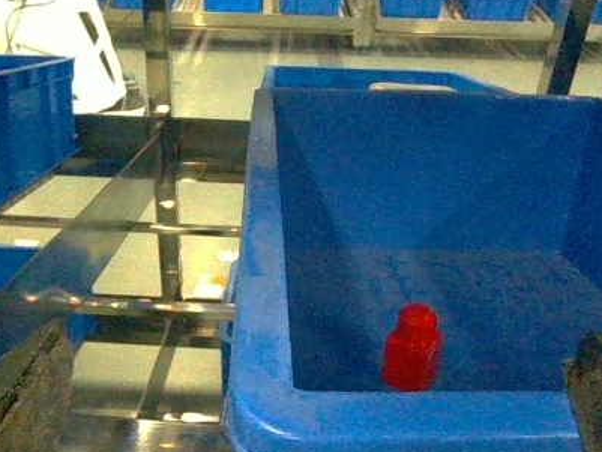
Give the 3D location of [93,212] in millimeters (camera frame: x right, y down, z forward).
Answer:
(-230, -15, 655)

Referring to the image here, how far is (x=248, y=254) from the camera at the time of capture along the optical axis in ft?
0.79

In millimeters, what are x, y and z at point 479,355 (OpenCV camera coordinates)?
(139, 101, 481)

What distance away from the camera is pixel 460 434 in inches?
6.05

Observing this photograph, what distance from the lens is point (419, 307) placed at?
1.380ft

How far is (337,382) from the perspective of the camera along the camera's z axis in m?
0.43

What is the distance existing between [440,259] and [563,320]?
0.13 m

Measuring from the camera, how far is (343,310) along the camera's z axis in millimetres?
527

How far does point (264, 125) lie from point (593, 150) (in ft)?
1.14

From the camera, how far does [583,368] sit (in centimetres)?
9.9

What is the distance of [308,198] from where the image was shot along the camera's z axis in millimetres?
619

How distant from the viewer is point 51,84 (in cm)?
89.5

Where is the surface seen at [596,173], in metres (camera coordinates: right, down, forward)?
(0.286, -0.051, 0.597)

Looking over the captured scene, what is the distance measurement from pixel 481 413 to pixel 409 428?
20mm

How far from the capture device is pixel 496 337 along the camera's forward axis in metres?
0.51
